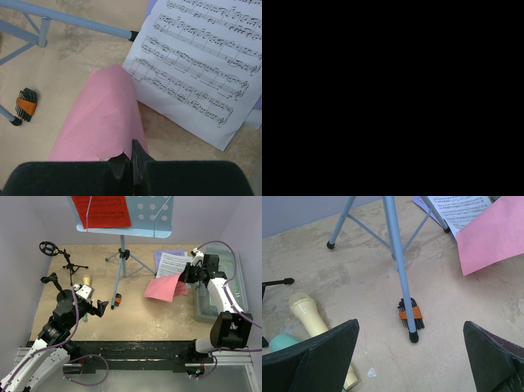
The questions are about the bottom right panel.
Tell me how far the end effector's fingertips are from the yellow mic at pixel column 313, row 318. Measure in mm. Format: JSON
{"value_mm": 301}
